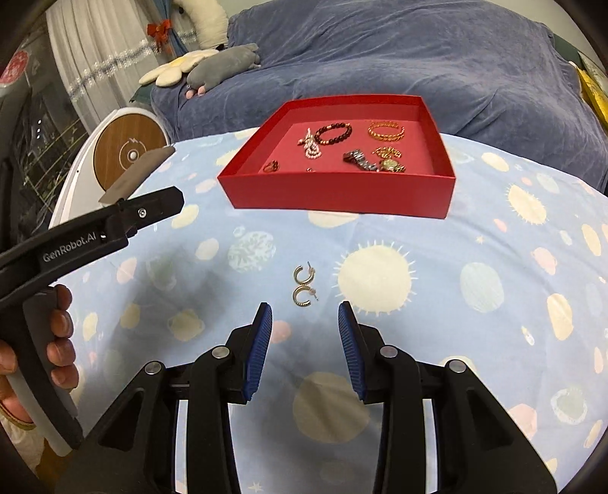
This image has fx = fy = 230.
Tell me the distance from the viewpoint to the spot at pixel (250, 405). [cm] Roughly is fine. ~14 centimeters
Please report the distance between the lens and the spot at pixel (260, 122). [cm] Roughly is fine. ~84 centimeters
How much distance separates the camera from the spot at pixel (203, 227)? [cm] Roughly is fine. ~27 centimeters
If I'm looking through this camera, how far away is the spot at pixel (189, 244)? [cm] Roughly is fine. ~25 centimeters
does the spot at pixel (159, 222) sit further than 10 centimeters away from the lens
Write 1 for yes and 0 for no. 1
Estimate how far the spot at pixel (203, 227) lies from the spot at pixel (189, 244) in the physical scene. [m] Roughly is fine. ~0.03 meters
